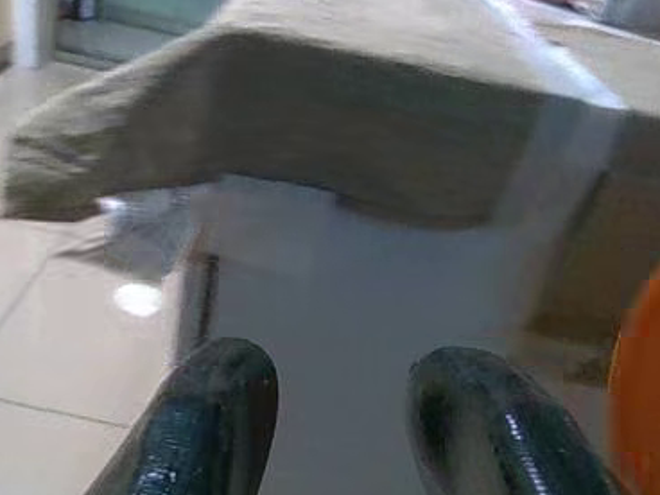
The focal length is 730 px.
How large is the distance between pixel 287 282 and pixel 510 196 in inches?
5.66

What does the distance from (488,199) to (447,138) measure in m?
0.05

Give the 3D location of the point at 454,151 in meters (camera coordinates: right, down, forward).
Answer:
(0.067, -0.051, 0.400)

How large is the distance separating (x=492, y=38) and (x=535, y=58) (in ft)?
0.13

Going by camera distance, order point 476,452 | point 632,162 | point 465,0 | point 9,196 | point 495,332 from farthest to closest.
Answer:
1. point 465,0
2. point 495,332
3. point 632,162
4. point 9,196
5. point 476,452

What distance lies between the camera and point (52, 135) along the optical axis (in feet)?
1.18

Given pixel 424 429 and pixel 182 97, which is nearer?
pixel 424 429

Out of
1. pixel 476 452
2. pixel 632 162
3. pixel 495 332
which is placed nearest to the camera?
pixel 476 452

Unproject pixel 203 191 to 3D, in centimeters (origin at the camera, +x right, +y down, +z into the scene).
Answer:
(-7.2, -3.2, 40.7)

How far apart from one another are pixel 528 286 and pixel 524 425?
1.299 ft

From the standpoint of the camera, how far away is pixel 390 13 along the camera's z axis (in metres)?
0.47

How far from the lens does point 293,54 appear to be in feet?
1.23

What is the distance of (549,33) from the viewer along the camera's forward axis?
54.5cm

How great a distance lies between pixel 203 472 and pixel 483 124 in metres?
0.35

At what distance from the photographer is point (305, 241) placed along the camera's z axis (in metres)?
0.44

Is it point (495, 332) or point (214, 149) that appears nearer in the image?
point (214, 149)

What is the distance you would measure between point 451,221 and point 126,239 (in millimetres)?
183

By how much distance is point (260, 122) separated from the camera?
0.39 m

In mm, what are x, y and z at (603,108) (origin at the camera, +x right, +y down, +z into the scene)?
(143, -72, 392)

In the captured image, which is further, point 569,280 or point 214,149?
point 569,280

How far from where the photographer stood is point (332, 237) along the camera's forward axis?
43.6 centimetres

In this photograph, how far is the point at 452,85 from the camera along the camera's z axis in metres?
0.39

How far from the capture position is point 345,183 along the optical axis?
412 mm
